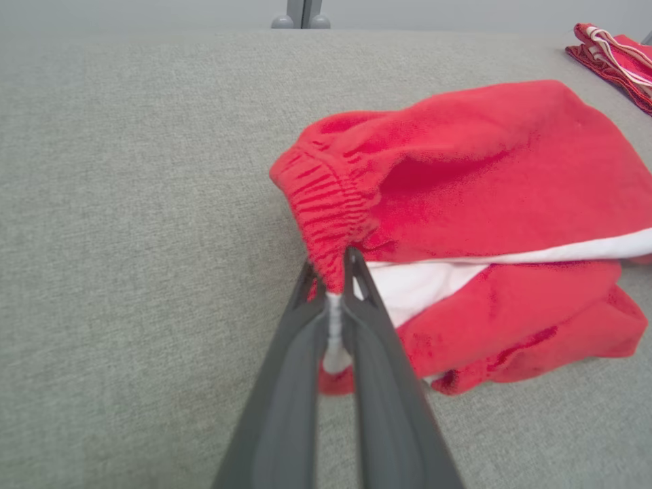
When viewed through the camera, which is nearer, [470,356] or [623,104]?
[470,356]

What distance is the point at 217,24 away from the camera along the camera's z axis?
21.14 inches

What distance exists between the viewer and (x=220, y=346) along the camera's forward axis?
0.15 m

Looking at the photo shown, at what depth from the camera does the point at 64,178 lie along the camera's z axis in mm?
184

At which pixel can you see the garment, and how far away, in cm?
(487, 170), 15.1 cm

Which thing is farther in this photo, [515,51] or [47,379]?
[515,51]

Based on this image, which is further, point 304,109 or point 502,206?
point 304,109

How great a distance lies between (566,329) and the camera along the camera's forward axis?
0.14 m

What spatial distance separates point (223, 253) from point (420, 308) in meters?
0.10

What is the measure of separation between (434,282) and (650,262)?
0.21 m

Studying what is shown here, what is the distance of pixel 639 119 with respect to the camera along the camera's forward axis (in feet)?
1.07

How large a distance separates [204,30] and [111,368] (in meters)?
0.28

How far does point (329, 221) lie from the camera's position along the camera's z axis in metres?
0.10

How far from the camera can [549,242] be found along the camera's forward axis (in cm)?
15.0

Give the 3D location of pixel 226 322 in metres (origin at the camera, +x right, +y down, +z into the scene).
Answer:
(-0.045, 0.036, 0.157)

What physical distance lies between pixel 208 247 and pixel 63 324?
2.67 inches

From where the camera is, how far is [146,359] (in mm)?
145

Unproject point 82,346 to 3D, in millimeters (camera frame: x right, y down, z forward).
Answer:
(-102, 43, 144)
